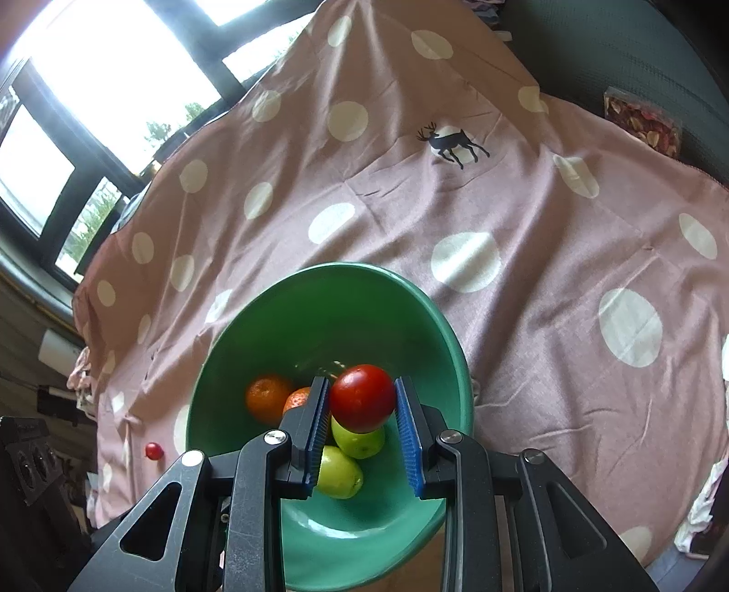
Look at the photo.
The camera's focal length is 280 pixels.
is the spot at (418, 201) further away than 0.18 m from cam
Yes.
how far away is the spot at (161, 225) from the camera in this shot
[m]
Approx. 0.455 m.
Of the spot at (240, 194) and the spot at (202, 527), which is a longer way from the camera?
The spot at (240, 194).
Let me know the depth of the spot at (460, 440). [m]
Approx. 0.074 m.
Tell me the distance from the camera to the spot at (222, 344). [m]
Approx. 0.208 m.
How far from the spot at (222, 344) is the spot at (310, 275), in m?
Approx. 0.095 m.
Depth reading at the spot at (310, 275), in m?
Approx. 0.193 m.
